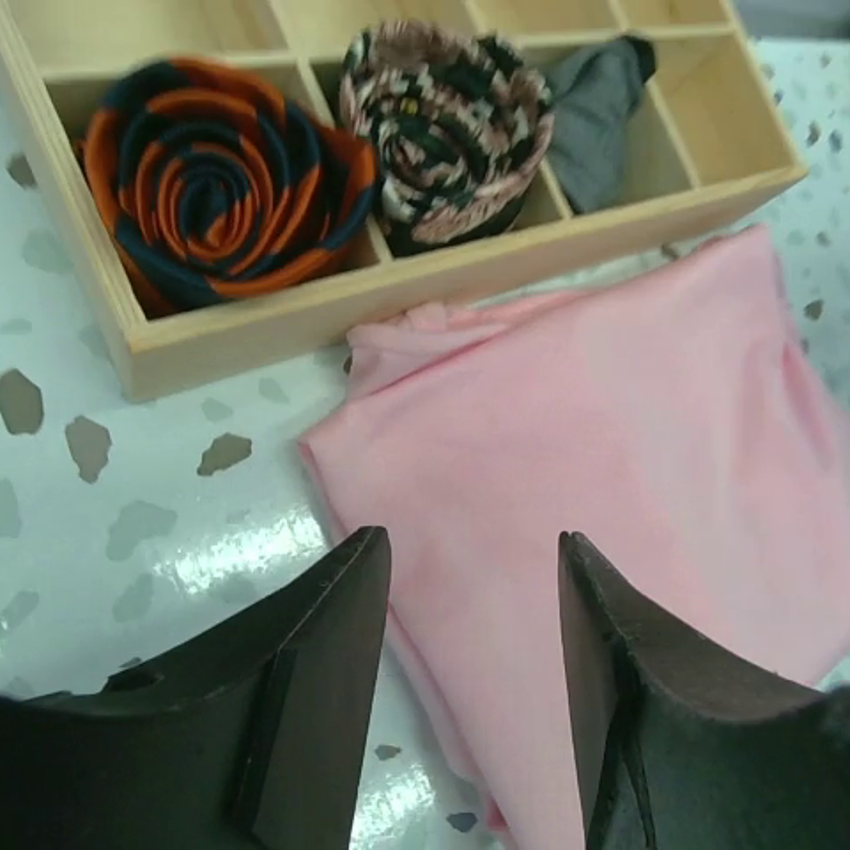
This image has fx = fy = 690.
To pick up the orange-and-navy striped roll near (229, 195), how wide is it across? (Unit: cm) Format: JSON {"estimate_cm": 7.1}
The orange-and-navy striped roll near (229, 195) or the grey cloth near (599, 80): which one is farther away from the camera? Format: JSON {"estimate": "grey cloth"}
